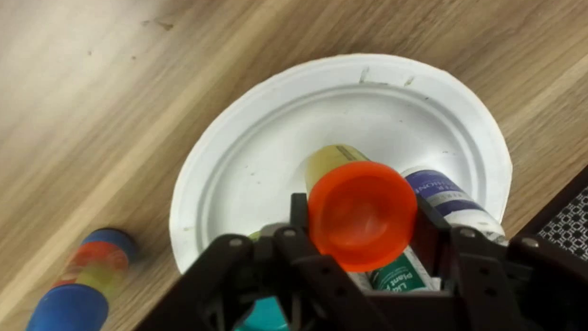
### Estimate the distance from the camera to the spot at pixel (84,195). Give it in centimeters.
21.4 cm

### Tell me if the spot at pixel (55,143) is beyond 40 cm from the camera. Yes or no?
No

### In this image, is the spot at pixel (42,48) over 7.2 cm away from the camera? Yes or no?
Yes

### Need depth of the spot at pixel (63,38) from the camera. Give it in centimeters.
17.8 cm

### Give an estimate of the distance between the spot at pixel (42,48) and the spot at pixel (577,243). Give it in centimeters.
34.5 cm

